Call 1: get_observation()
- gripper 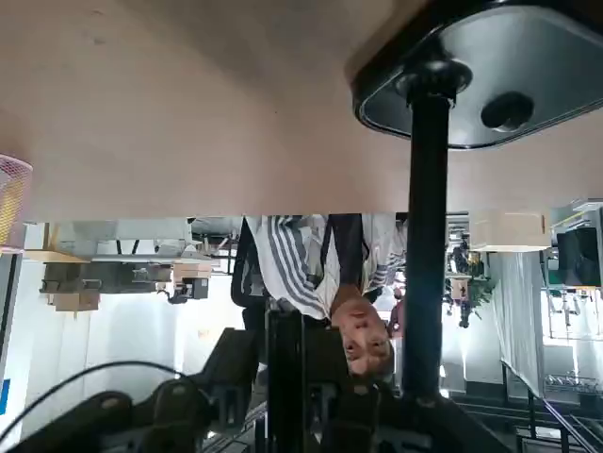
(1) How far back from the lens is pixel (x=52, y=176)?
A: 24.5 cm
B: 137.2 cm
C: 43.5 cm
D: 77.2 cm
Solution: C
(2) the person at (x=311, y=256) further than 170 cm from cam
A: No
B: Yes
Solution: A
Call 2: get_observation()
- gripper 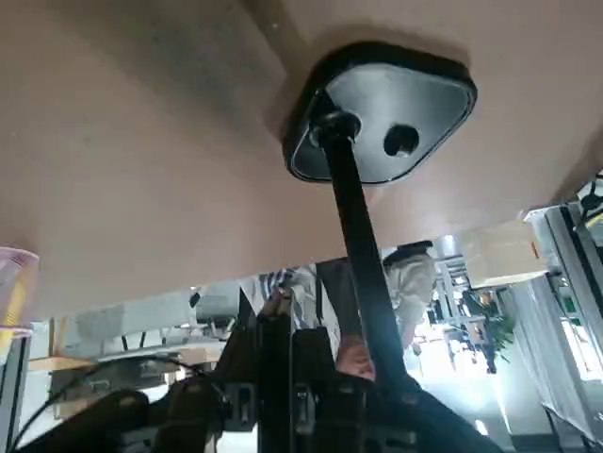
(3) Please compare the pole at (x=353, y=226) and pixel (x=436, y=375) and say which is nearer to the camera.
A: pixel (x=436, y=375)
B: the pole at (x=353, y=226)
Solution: B
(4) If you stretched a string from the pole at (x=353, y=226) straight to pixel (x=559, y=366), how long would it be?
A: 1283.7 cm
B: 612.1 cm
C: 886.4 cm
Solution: B
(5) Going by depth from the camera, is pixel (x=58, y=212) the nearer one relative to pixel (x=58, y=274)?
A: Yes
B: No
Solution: A
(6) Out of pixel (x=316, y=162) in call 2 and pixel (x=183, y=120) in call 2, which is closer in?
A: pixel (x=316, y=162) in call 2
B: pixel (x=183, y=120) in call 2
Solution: B
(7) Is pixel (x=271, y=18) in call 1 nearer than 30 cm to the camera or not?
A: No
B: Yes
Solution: B
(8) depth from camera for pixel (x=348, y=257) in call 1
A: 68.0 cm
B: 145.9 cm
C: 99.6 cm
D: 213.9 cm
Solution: C
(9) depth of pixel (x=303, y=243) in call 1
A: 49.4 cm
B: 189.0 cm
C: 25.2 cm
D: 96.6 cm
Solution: D
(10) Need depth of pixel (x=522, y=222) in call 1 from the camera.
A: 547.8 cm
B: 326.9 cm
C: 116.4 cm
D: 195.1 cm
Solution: D
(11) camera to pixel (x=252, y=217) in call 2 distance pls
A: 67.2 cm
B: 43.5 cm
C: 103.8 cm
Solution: B
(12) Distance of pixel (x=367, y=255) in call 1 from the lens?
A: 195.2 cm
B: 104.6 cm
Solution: B
